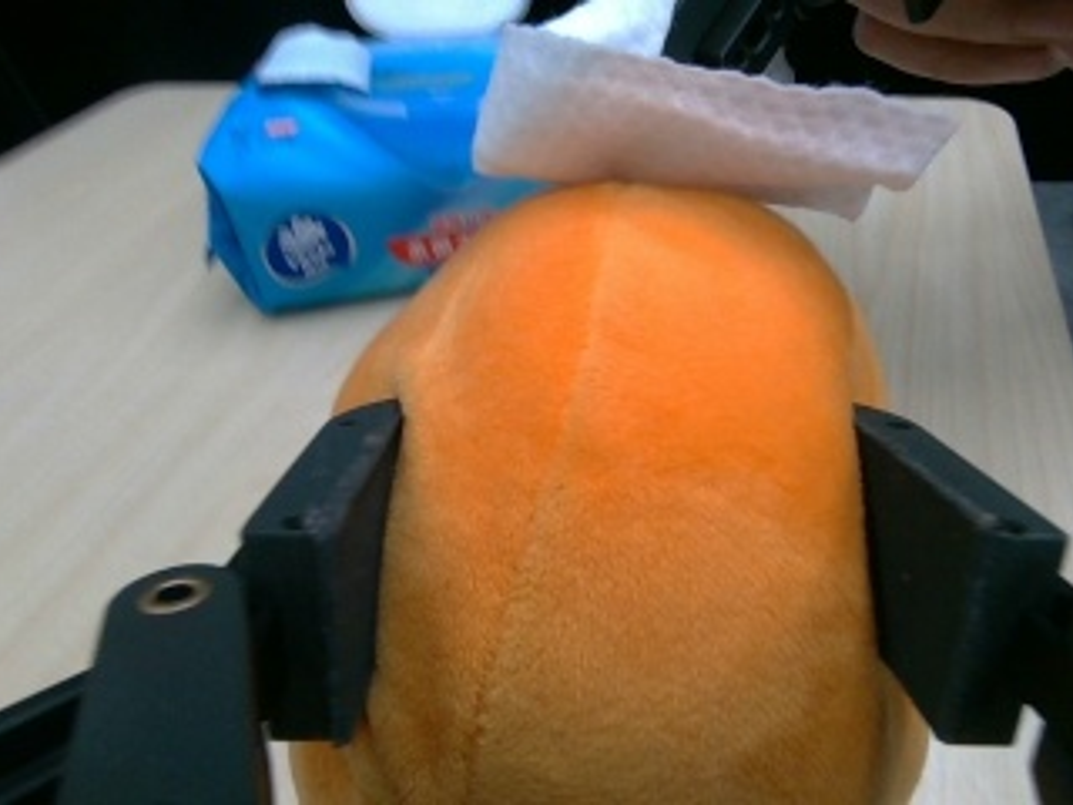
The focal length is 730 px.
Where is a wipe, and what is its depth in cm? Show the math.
Location: (595, 112)
Opposite edges: (487, 97), (929, 158)
Apparent size = √((929 − 487)² + (158 − 97)²) = 446 px
True size ≈ 6.4 cm
Depth = focal length × true size ÷ apparent size = 730 × 6.4 ÷ 446 = 10.5 cm
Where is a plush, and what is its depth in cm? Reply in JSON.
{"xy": [625, 363], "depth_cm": 7.9}
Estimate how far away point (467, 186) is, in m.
0.270
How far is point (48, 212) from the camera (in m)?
0.407
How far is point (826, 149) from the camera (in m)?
0.096
